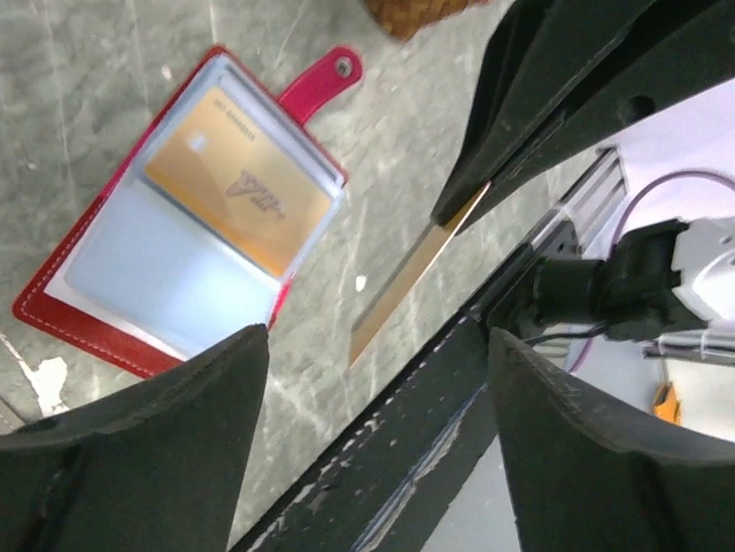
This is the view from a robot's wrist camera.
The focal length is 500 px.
How far is the point at (580, 173) to the open red card holder at (59, 327) in meters? Leave out the unit. 0.542
Is the point at (245, 314) located more distant from the camera compared to the open red card holder at (59, 327)? (Y/N) Y
what is distance of the point at (414, 446) to the camera
In meters, please. Leave out the unit. 0.360
What's the camera's distance to the point at (207, 382) in meters? Leave out the unit. 0.108
what is distance between the point at (23, 254) and the point at (414, 446)
In meters, please. Leave out the unit. 0.267
I want to know how far the point at (301, 450) is from the camera. In meters, please. Leave out the unit. 0.294
need distance the point at (207, 382) to the point at (301, 450)
In meters, please. Leave out the unit. 0.202
